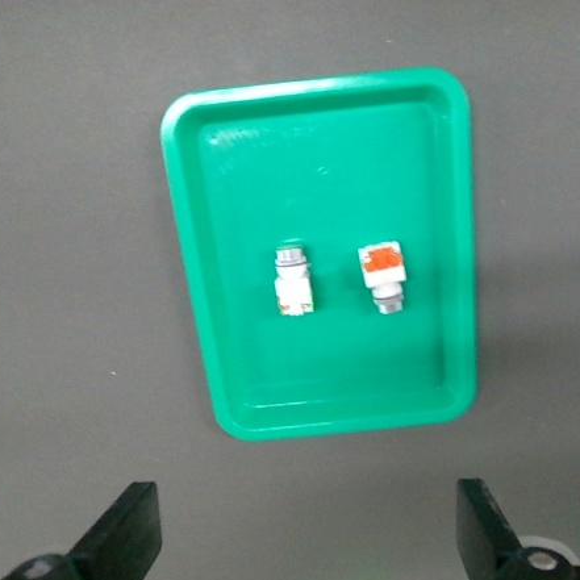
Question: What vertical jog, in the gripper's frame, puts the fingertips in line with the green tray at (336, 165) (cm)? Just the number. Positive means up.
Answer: 17.8

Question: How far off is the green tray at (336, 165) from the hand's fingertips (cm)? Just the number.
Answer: 36.6

